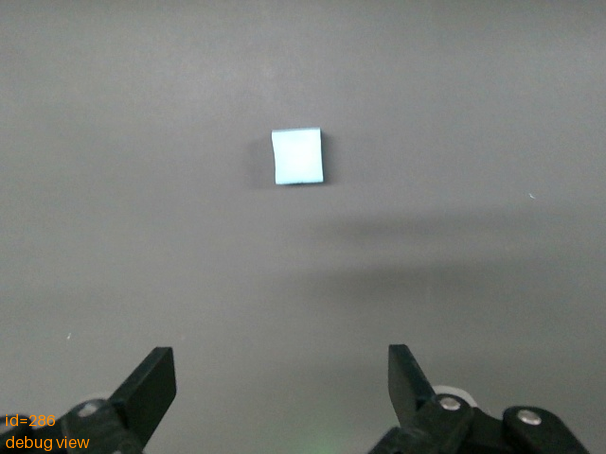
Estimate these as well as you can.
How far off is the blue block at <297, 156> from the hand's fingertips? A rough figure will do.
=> 32 centimetres
